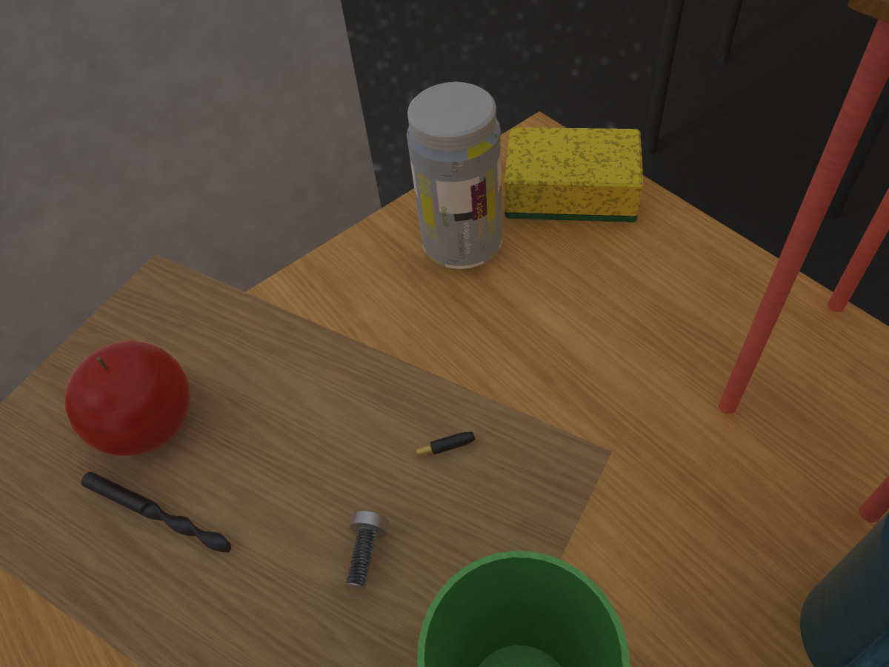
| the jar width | 6.2 cm |
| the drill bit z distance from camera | 46.7 cm |
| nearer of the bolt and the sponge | The bolt |
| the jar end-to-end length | 13.7 cm |
